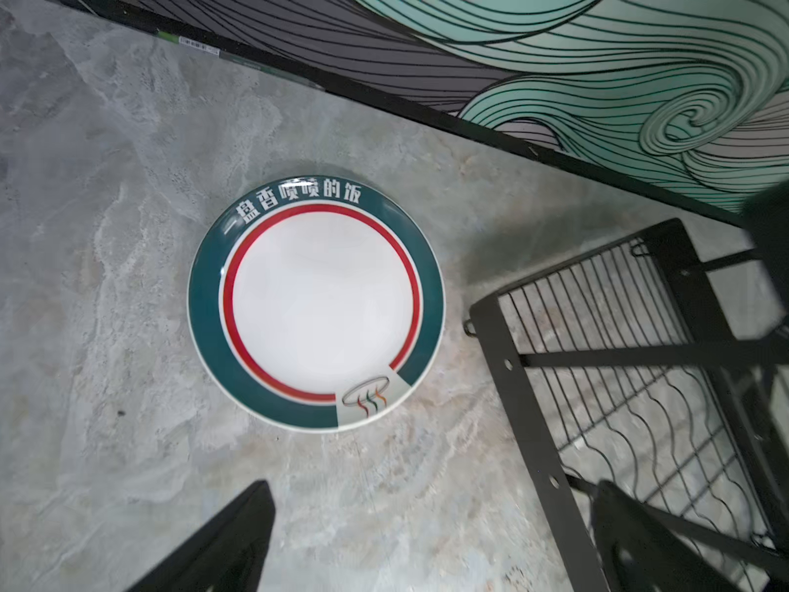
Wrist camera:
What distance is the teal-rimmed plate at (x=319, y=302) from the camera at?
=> Around 28.9 cm
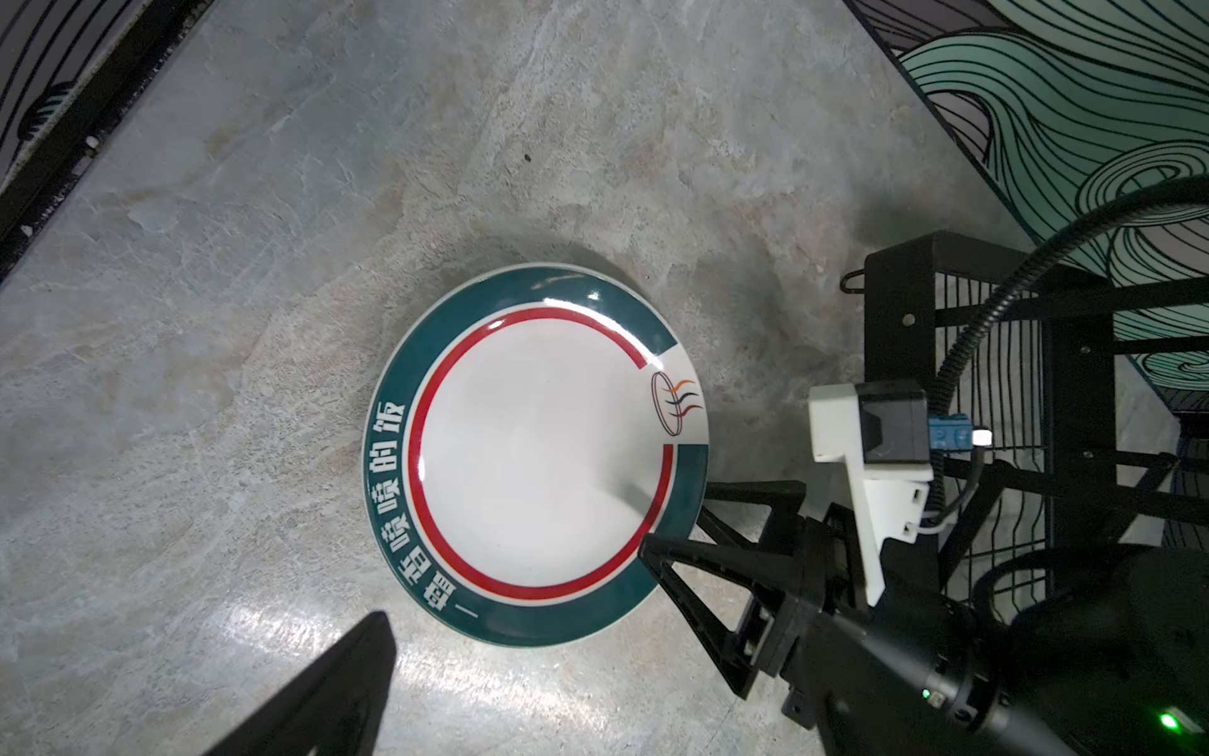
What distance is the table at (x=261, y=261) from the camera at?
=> Around 20.7 cm
